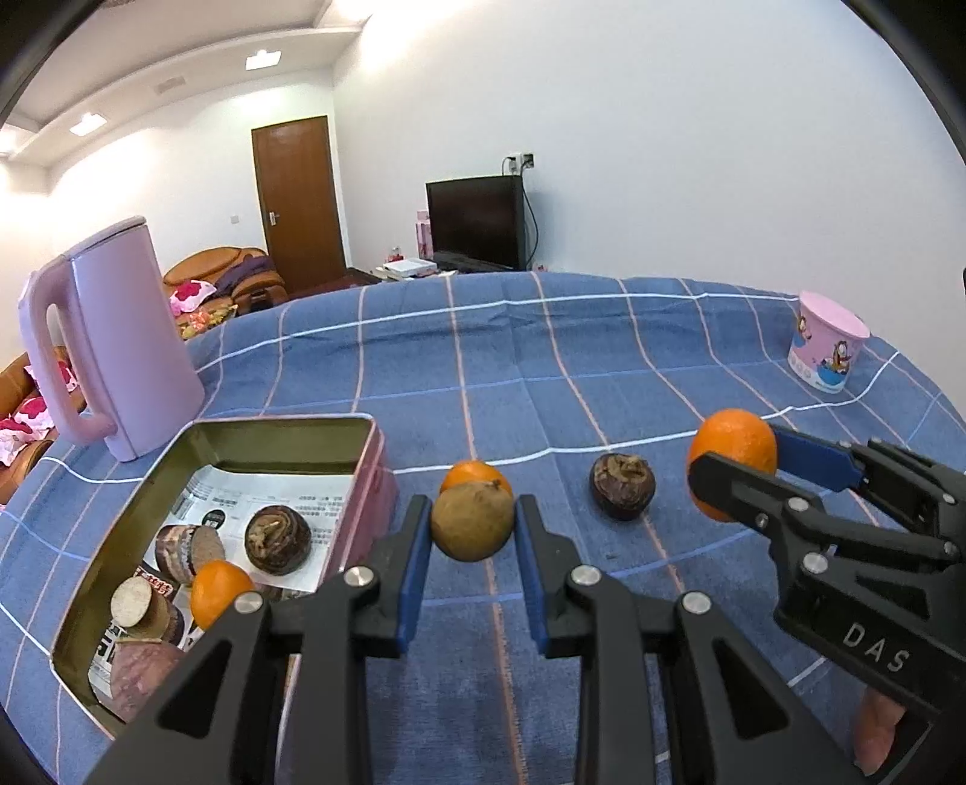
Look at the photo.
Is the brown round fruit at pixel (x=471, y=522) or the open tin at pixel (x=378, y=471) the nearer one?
The brown round fruit is nearer the lens.
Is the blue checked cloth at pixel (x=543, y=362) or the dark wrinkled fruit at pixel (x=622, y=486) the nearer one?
The dark wrinkled fruit is nearer the lens.
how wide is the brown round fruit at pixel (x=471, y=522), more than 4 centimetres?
No
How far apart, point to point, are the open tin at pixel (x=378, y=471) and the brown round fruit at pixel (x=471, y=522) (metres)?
Roughly 0.086 metres in a straight line.
